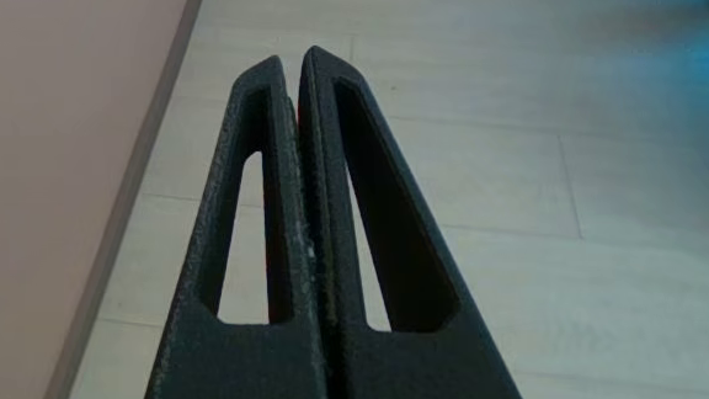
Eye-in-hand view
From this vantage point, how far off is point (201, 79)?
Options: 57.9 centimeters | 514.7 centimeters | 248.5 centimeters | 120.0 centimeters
120.0 centimeters

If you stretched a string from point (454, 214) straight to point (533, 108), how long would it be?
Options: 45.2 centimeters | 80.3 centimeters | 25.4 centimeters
25.4 centimeters

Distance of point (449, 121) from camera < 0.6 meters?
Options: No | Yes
No

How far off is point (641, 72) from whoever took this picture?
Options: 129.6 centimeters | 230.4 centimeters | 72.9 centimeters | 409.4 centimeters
129.6 centimeters

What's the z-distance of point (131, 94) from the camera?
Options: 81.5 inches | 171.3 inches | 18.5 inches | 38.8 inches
38.8 inches

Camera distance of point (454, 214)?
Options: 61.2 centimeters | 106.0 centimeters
106.0 centimeters

